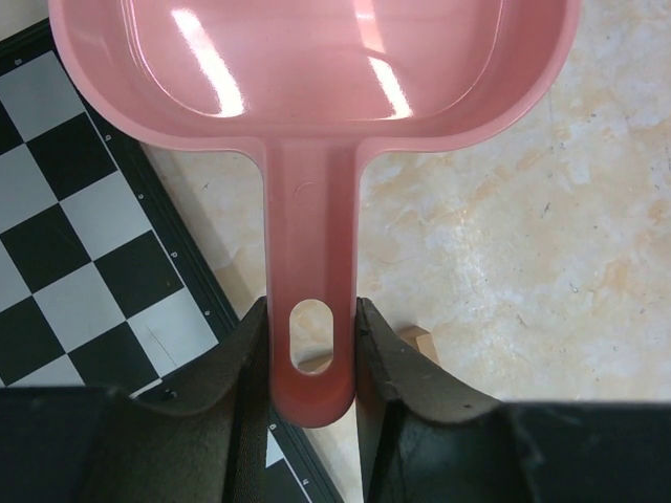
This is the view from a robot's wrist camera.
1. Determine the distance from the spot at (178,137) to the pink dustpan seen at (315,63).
around 0.053 meters
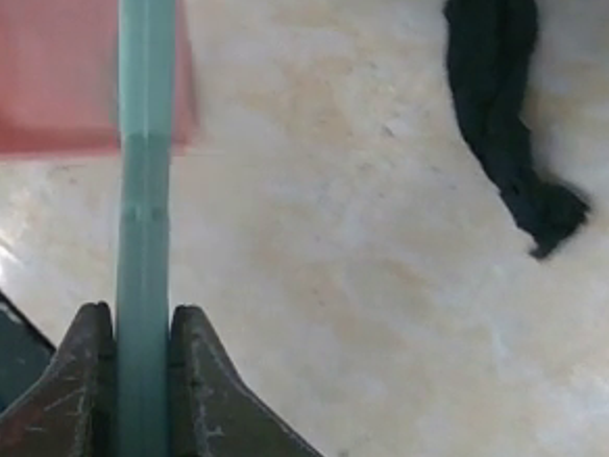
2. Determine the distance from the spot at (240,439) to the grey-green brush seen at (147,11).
around 0.087 meters
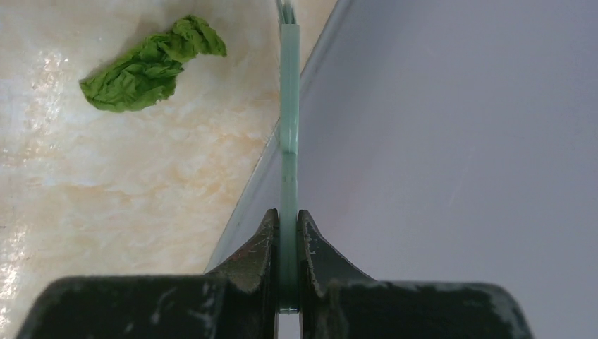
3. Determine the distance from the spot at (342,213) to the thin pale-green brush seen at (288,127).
around 0.204 meters
